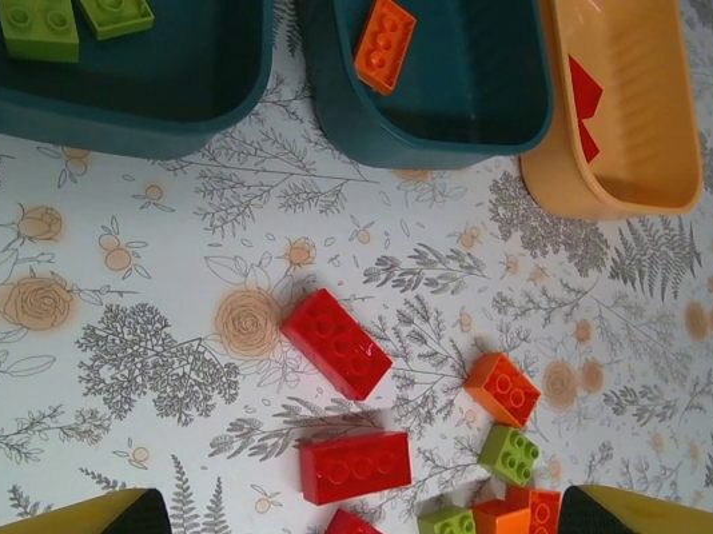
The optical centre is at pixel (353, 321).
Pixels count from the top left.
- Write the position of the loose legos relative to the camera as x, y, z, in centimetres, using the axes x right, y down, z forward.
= [0.2, 8.4, 30.0]
